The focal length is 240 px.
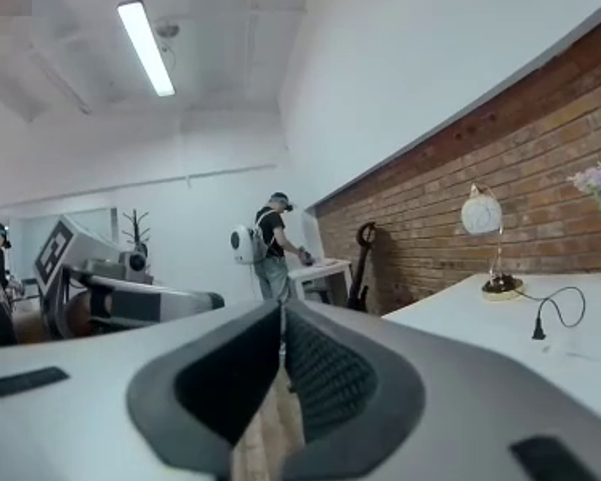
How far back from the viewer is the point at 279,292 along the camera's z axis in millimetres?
2370

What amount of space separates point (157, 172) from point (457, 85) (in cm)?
334.9

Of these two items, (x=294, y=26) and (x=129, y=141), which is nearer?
(x=294, y=26)

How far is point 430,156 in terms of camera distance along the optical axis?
1148 millimetres

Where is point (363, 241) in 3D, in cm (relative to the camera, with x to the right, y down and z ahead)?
(41.1, 1.2, 160.1)

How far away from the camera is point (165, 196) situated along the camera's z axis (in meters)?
2.886

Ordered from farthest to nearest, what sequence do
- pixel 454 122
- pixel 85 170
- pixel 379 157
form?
pixel 85 170 > pixel 379 157 > pixel 454 122

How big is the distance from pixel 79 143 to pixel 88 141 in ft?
0.577

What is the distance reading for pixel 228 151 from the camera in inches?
120.96

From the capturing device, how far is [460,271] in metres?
1.155

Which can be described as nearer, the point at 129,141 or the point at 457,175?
the point at 457,175

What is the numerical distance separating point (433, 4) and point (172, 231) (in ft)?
10.836

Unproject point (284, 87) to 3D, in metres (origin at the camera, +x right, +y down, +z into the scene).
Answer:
(-0.195, -2.039, 2.803)

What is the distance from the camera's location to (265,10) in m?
1.578

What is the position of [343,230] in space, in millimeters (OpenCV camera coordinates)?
(442, -99, 2477)

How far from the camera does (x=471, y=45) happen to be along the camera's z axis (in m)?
0.583

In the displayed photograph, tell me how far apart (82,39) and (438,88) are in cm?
321.6

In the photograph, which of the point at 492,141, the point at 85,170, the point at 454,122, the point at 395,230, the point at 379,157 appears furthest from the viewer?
the point at 85,170

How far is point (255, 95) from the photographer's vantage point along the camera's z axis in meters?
2.981

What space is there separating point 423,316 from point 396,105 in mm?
982

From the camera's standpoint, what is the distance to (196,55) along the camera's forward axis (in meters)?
1.988

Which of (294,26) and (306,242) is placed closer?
(294,26)

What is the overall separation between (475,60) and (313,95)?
168.3cm
